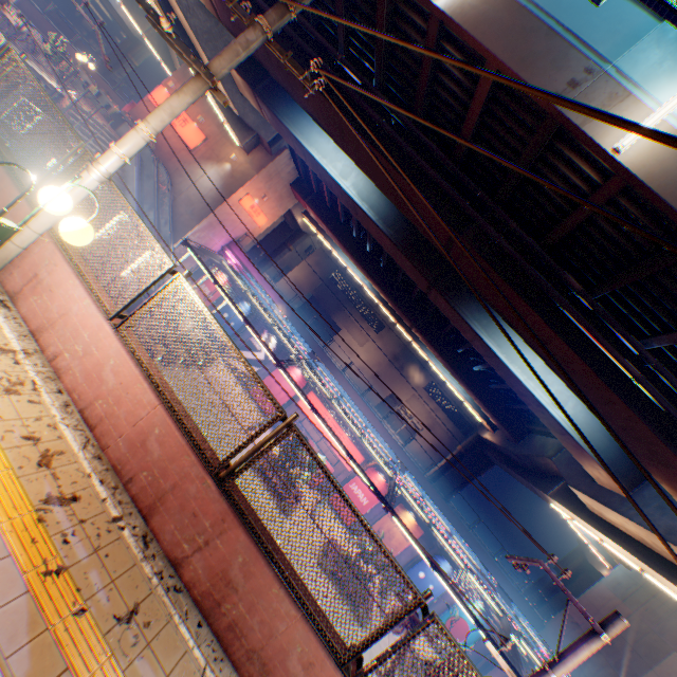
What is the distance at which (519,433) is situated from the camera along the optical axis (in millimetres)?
24266

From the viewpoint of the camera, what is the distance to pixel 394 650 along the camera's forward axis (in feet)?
11.9

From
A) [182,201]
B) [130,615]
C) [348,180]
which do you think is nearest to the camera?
[130,615]

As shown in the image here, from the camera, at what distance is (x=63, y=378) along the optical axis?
4617 mm

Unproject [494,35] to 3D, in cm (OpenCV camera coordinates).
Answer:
(317, -617, 689)

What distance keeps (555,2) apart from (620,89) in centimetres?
225

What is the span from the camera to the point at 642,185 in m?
6.17

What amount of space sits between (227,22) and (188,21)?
363 centimetres

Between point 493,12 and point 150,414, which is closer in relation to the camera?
point 150,414

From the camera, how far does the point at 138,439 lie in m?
4.36

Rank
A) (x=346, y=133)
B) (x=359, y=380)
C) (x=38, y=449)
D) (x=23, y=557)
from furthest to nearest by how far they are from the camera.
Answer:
(x=359, y=380) → (x=346, y=133) → (x=38, y=449) → (x=23, y=557)

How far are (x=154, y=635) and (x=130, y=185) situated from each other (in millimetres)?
25492

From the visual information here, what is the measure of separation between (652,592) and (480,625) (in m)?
16.8

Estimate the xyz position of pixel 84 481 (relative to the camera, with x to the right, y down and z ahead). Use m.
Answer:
(-2.96, 1.67, 3.94)

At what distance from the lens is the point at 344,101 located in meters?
3.88

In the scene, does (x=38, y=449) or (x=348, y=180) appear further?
(x=348, y=180)

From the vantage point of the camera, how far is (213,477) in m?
4.23

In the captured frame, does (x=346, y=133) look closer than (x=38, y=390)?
No

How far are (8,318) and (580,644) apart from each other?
965 cm

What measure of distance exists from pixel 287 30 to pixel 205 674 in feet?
51.7

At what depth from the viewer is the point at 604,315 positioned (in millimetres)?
8797

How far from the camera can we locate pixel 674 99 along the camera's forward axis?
6117 millimetres

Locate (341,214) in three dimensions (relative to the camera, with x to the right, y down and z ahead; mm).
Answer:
(209, -9839, 26797)
